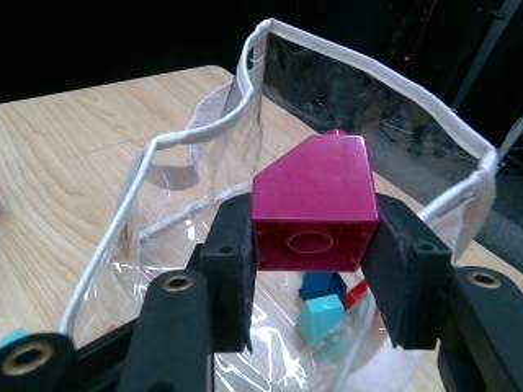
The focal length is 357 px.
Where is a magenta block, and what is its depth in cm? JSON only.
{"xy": [314, 203], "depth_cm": 8.0}
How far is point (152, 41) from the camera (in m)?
1.15
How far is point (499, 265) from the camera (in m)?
0.42
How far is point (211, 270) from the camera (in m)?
0.07
